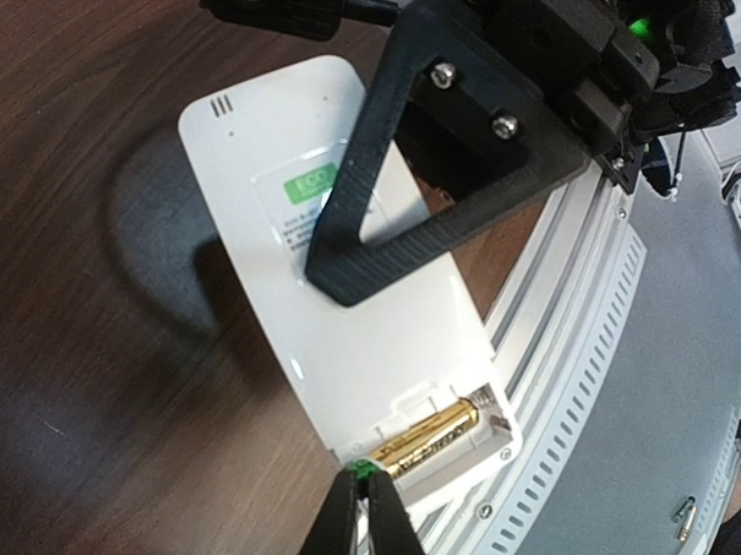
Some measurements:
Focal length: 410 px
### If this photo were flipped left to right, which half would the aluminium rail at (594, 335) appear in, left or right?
Left

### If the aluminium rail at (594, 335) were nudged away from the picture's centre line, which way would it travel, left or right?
Right

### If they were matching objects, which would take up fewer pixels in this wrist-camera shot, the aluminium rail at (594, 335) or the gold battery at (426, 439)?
The aluminium rail

